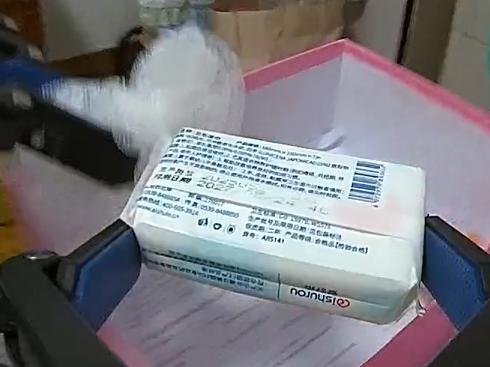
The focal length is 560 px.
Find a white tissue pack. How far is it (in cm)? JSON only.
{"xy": [287, 224], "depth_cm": 13.1}
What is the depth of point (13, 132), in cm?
15.2
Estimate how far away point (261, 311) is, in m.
0.350
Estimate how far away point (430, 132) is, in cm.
41.6
